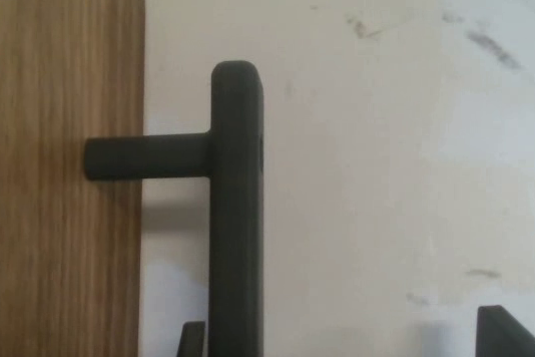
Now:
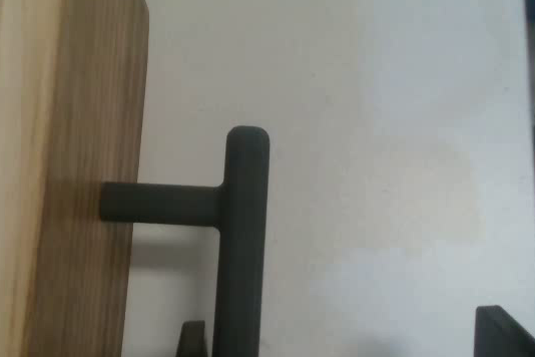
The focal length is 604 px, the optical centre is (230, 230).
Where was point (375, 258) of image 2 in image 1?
out of view
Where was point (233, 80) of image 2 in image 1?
out of view
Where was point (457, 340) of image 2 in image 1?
out of view
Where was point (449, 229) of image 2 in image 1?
out of view
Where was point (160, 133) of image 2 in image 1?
out of view
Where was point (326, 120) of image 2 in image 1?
out of view
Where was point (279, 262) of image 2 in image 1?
out of view
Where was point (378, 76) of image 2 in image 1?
out of view
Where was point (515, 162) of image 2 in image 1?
out of view
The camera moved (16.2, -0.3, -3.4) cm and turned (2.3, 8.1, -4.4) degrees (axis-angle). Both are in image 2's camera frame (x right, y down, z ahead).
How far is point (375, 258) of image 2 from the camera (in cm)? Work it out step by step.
Match in image 1: out of view, so can't triangulate
Estimated depth ≈ 25.2 cm
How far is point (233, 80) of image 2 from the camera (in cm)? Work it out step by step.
Match in image 1: out of view, so can't triangulate
Estimated depth ≈ 27.4 cm
